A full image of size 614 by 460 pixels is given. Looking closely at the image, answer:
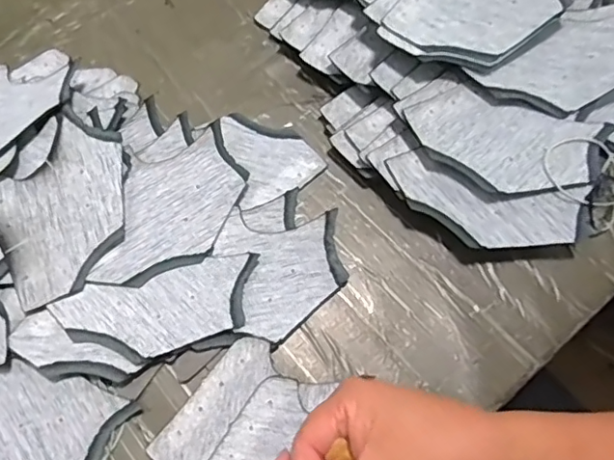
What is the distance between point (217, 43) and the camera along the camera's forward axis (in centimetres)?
48.6

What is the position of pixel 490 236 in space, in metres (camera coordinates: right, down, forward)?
(0.127, 0.005, 0.411)

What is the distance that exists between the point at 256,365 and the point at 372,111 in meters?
0.216

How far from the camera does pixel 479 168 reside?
0.418m

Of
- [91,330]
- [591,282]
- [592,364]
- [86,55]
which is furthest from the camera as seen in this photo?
[592,364]

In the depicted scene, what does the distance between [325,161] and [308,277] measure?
0.324 ft

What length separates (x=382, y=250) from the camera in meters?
0.425

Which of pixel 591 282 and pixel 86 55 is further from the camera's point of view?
pixel 86 55

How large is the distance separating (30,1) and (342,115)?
12.27 inches

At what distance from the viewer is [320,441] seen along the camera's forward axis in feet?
1.009

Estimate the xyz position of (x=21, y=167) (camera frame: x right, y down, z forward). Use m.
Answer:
(-0.218, -0.048, 0.398)

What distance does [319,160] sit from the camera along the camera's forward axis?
1.459ft

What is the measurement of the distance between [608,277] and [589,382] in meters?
0.329

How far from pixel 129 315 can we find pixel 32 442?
0.347 feet

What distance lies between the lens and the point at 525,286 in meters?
0.420

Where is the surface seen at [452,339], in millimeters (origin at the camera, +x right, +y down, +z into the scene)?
(99, 77, 404)

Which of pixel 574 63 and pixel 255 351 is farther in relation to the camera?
pixel 574 63

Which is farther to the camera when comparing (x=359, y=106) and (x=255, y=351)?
(x=359, y=106)

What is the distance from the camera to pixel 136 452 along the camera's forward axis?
361 millimetres

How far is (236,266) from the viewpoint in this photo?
1.308ft

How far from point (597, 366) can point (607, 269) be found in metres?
0.306

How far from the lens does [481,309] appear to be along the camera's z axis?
1.344 feet

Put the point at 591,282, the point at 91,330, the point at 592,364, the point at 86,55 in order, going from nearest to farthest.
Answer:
the point at 91,330
the point at 591,282
the point at 86,55
the point at 592,364
